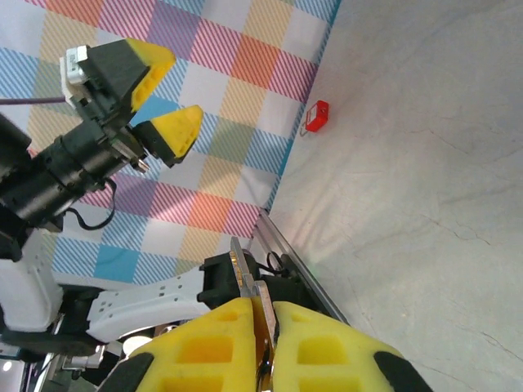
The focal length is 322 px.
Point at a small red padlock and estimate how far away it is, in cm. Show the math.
Position in the image: (317, 117)
Opposite edges: (312, 131), (322, 100)
Apparent size = sqrt((322 - 312)**2 + (131 - 100)**2) = 33 px
True size ~ 5.6 cm
Depth = focal length * true size / apparent size = 322 * 5.6 / 33 = 54.6 cm
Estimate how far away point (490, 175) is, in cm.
25.6
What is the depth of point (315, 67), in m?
0.714
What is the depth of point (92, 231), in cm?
70.7
